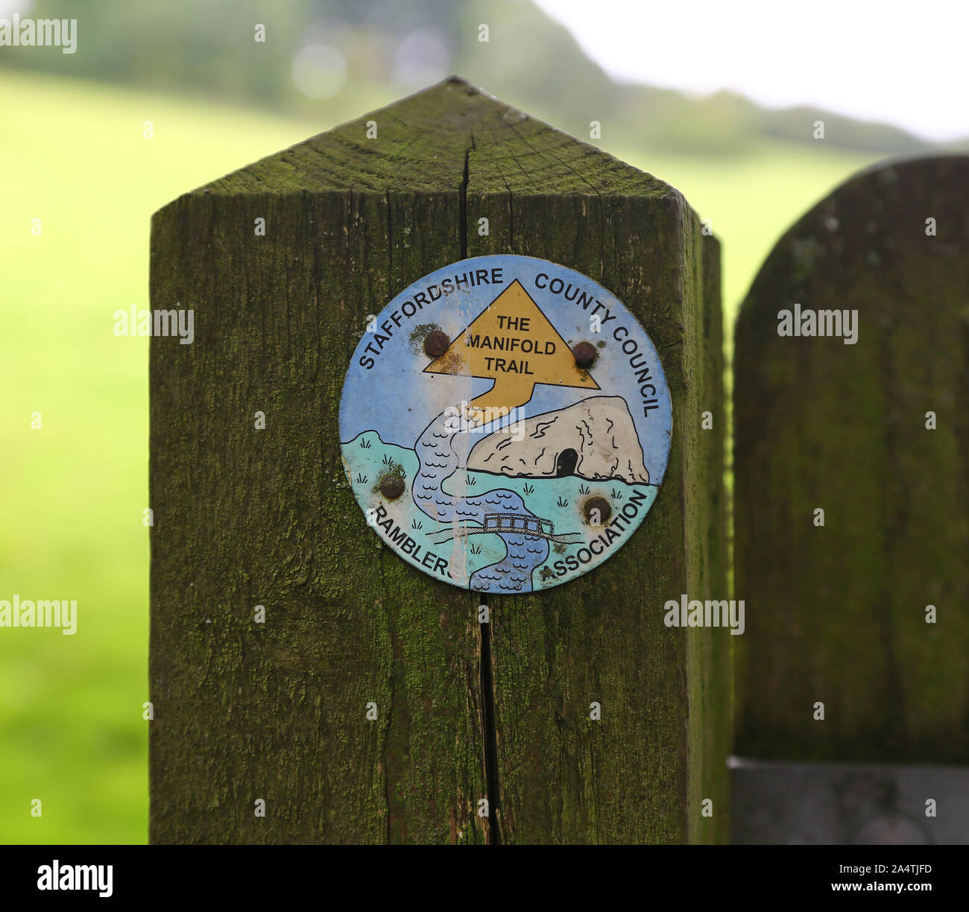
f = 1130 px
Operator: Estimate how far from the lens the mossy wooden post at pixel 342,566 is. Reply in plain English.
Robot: Looking through the camera, the mossy wooden post at pixel 342,566 is about 0.30 m away.
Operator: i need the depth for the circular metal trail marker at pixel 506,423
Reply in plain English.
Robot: Along the camera's viewing axis, the circular metal trail marker at pixel 506,423 is 0.30 m out.
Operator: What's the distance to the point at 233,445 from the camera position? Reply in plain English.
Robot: The photo places the point at 233,445 at a depth of 0.31 m.
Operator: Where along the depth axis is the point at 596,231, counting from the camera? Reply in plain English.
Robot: The point at 596,231 has a depth from the camera of 0.30 m.
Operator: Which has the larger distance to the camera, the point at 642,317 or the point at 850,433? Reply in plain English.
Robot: In terms of distance to the camera, between the point at 642,317 and the point at 850,433 the larger belongs to the point at 850,433.
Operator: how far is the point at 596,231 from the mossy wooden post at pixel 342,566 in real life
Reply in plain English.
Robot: The point at 596,231 lies at a distance from the mossy wooden post at pixel 342,566 of about 0.11 m.
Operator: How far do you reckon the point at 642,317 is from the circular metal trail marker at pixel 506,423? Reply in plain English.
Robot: As the crow flies, the point at 642,317 to the circular metal trail marker at pixel 506,423 is 0.05 m.
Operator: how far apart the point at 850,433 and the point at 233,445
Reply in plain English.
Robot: The segment joining the point at 850,433 and the point at 233,445 has a length of 0.21 m.
